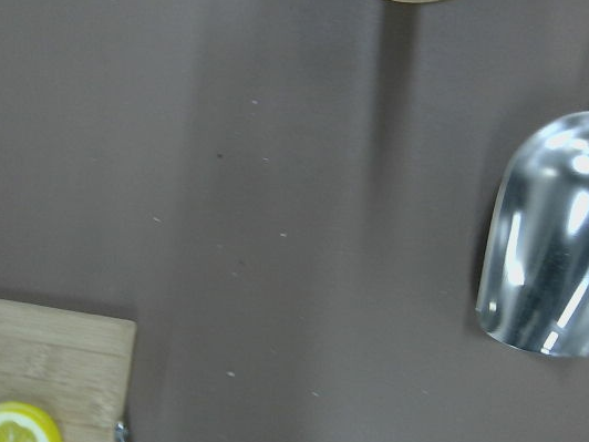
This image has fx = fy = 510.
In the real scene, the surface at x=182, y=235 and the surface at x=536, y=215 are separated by twenty-two centimetres, point to point.
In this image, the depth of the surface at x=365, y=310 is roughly thirty-three centimetres.
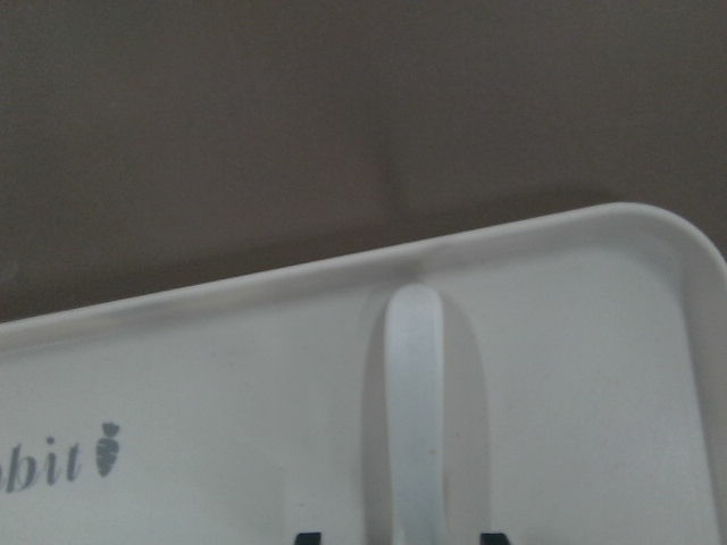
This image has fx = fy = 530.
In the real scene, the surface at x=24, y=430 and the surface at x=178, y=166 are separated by ten centimetres, point to point.
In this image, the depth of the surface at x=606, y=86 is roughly sixteen centimetres.
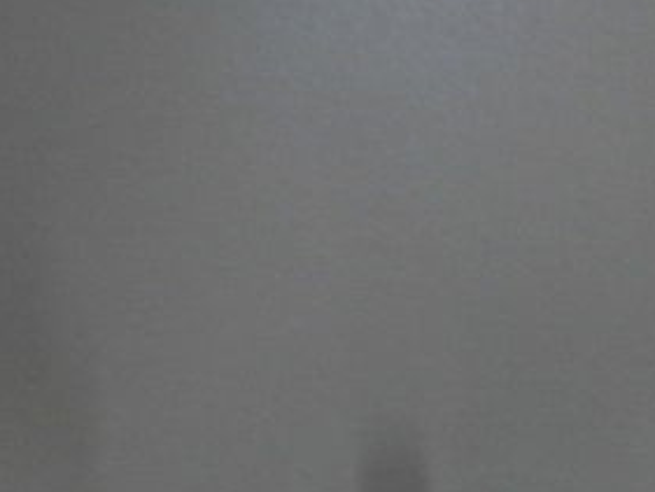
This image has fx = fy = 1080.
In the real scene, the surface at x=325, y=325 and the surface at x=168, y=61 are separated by eight centimetres, point to point.
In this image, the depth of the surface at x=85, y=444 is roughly twenty-six centimetres.
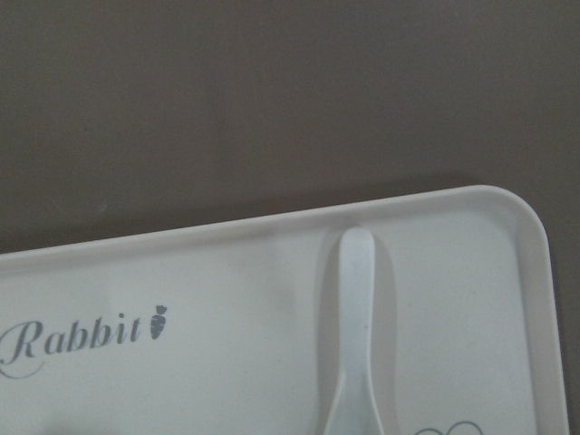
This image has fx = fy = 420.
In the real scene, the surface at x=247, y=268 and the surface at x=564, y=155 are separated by seventeen centimetres, point to point.
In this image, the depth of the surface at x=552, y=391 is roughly twenty-two centimetres.
